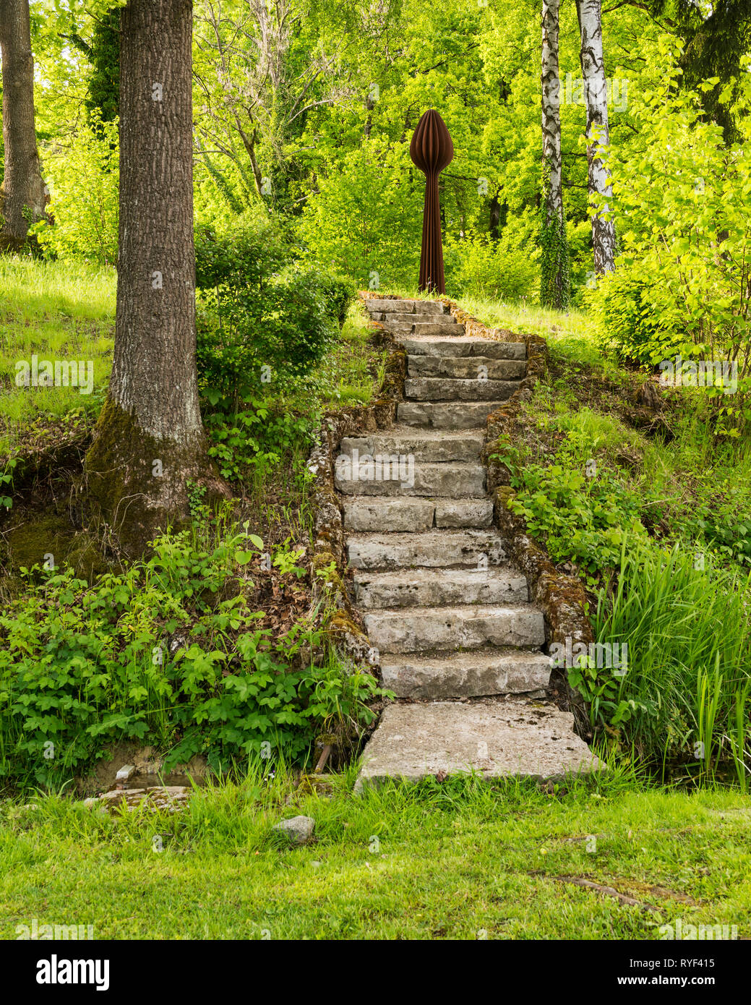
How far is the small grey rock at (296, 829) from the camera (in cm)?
354.1
